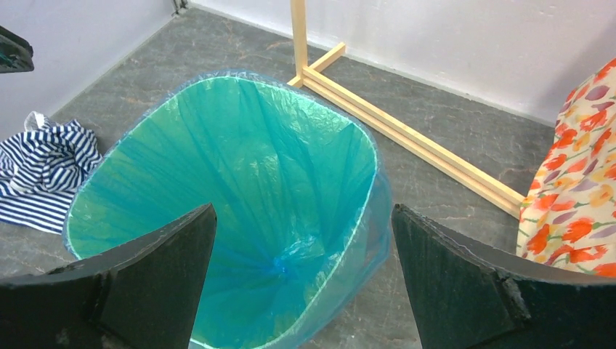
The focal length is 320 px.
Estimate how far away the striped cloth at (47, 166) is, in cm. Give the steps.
True span ~ 17.7 cm
Opposite edges: (35, 228), (56, 123)
Span in the image = sqrt((56 - 35)**2 + (228 - 123)**2) = 107 px
Distance from the camera = focal length * true span / span in the image = 320 * 17.7 / 107 = 52.9 cm
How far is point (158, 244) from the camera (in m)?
0.093
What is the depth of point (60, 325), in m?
0.056
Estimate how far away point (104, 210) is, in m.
0.257
